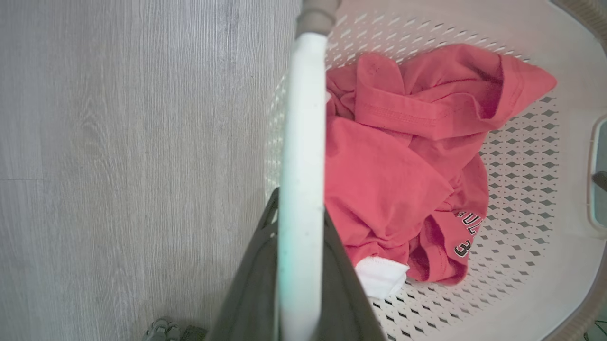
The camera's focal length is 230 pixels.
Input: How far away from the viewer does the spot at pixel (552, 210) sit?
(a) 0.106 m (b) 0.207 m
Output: (b) 0.207 m
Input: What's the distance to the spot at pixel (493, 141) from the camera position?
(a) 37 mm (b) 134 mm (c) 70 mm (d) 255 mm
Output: (d) 255 mm
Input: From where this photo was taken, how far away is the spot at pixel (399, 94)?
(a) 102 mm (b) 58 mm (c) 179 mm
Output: (c) 179 mm
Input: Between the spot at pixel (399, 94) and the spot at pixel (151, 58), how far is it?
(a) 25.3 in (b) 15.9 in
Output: (b) 15.9 in
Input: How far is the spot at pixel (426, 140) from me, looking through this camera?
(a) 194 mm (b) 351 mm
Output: (a) 194 mm
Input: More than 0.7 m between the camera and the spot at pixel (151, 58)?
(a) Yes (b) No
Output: (b) No
